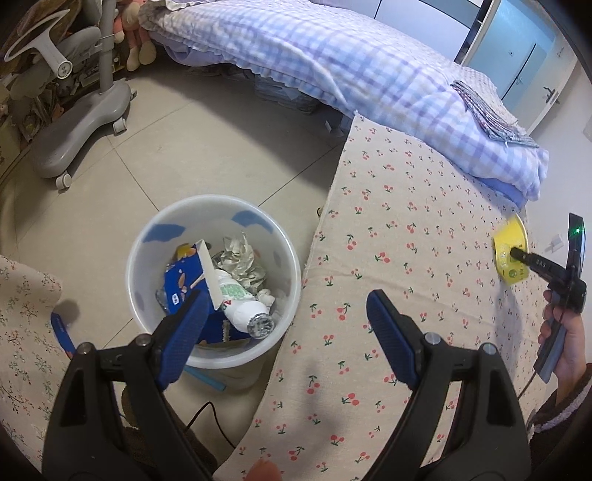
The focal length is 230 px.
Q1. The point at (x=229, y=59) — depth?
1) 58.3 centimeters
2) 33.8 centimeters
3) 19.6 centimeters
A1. 1

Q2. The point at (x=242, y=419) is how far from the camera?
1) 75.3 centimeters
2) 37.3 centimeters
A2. 2

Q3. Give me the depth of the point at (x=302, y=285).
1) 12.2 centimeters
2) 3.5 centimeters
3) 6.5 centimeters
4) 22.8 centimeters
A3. 4

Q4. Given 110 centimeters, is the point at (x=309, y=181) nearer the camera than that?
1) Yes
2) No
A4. 1

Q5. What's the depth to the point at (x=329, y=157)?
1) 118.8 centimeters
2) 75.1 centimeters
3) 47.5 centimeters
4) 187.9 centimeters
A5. 2

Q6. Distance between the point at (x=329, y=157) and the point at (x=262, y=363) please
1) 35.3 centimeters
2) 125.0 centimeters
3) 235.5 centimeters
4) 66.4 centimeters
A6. 4

